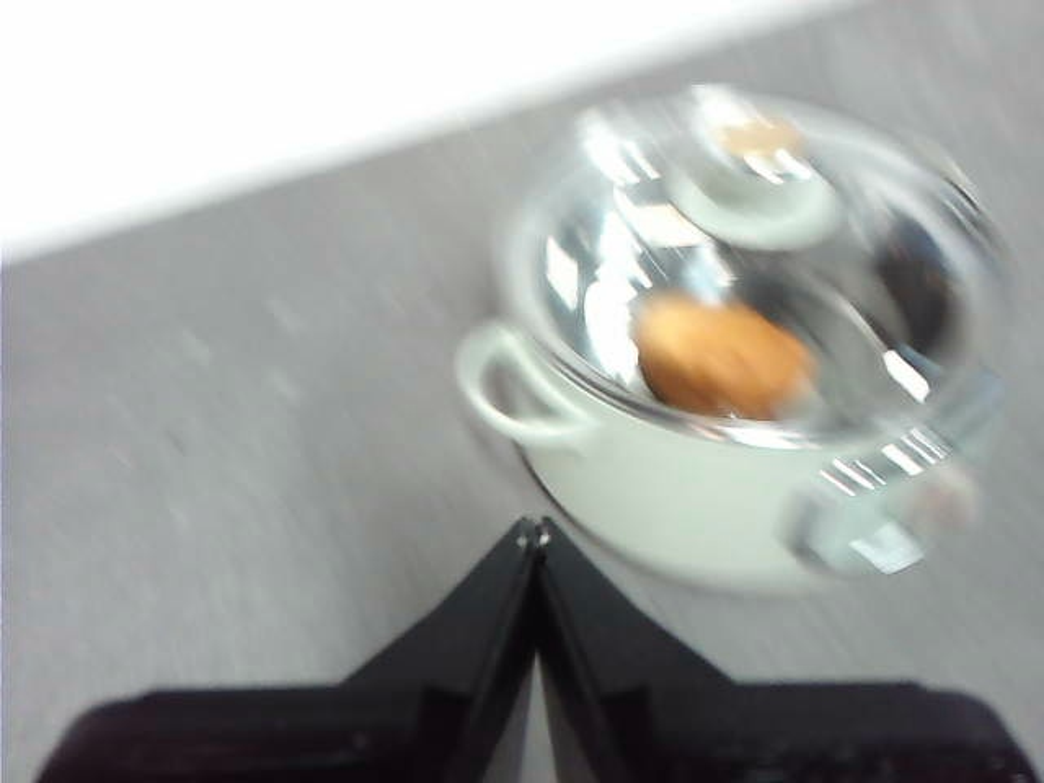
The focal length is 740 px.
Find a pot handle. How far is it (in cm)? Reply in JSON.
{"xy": [495, 346], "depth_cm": 36.5}
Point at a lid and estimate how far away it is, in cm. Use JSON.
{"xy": [720, 194], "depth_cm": 32.2}
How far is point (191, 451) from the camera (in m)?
0.493
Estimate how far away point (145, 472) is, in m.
0.484
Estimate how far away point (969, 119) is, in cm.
67.4
